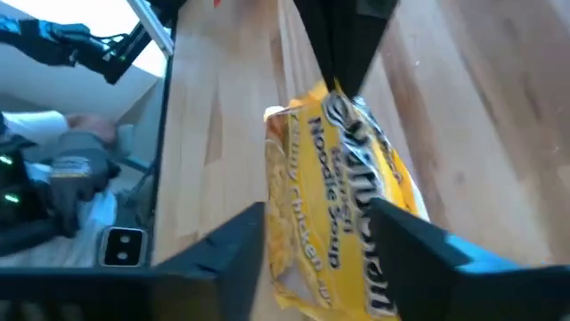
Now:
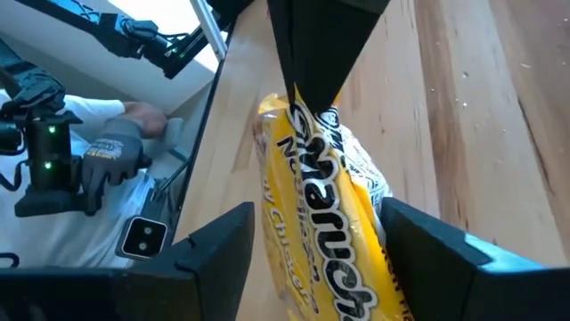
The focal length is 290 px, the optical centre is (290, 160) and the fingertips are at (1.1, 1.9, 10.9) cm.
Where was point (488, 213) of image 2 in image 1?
[452, 151]
